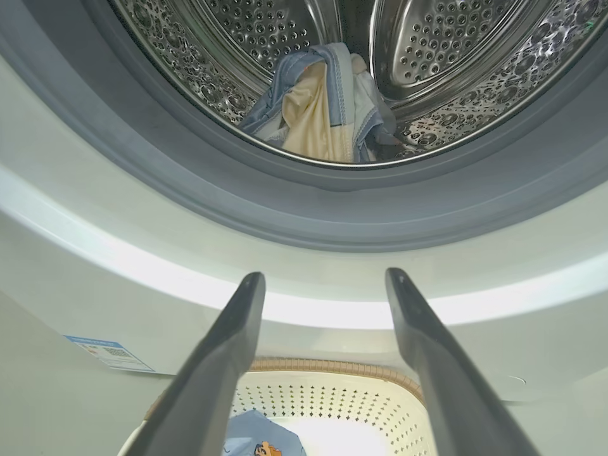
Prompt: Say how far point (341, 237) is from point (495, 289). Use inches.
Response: 4.4 inches.

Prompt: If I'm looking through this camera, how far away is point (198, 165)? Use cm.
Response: 18.5 centimeters.

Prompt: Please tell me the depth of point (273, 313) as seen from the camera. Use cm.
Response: 24.4 centimeters.

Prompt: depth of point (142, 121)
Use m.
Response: 0.170 meters.

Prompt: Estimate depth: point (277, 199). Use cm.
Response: 19.3 centimeters.

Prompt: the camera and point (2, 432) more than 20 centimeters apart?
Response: Yes.

